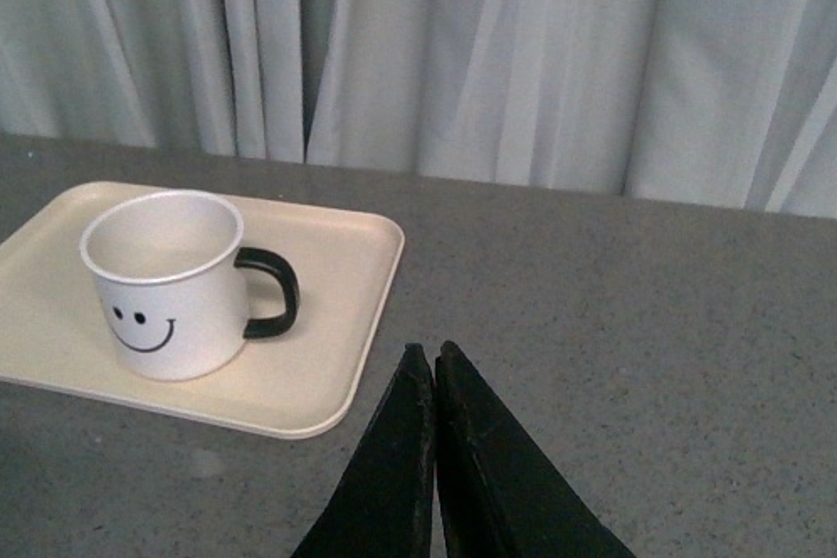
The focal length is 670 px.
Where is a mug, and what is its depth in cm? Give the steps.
Location: (163, 254)
Endpoints: (161, 191), (224, 363)
Size in the image = √((224 - 161)² + (363 - 191)²) = 183 px
True size ≈ 11.7 cm
Distance = focal length × true size / size in the image = 670 × 11.7 / 183 = 42.8 cm
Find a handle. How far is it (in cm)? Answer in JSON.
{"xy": [268, 263], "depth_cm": 39.1}
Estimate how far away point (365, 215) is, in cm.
55.3
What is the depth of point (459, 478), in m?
0.079
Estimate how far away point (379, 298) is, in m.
0.483
